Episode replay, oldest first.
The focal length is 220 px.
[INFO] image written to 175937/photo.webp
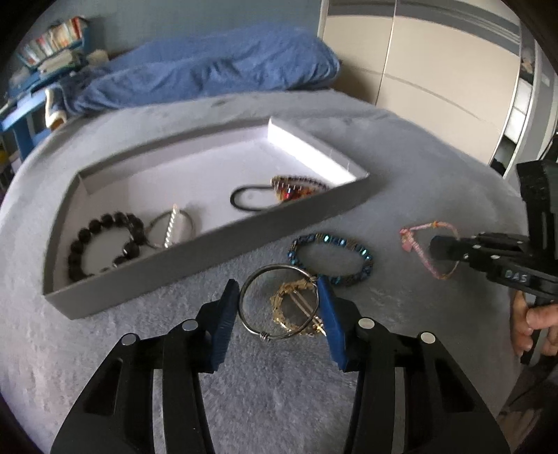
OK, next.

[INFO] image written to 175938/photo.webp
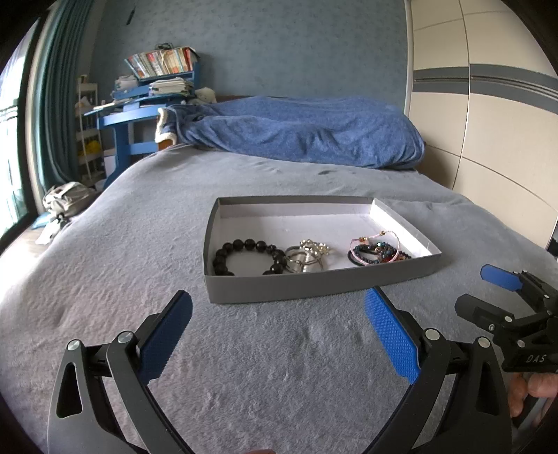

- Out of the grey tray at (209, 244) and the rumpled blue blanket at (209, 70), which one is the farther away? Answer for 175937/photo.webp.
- The rumpled blue blanket
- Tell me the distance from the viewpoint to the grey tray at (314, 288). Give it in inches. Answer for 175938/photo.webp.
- Approx. 7.8 inches
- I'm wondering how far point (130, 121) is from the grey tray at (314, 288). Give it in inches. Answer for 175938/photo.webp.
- Approx. 66.9 inches
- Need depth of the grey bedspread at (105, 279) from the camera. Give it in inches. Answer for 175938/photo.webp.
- Approx. 7.4 inches
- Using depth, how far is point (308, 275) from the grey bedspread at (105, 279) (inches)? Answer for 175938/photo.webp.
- Approx. 9.1 inches
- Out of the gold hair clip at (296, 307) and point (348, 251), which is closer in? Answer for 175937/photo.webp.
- The gold hair clip at (296, 307)
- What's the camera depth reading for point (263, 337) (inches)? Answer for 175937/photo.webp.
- Approx. 4.4 inches
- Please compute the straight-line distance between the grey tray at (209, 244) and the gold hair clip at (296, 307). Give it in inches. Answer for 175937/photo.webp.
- Approx. 2.7 inches
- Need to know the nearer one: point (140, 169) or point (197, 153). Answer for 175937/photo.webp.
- Point (140, 169)
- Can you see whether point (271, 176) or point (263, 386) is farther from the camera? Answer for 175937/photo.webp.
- Point (271, 176)
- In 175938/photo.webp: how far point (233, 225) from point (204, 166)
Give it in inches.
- Approx. 16.9 inches
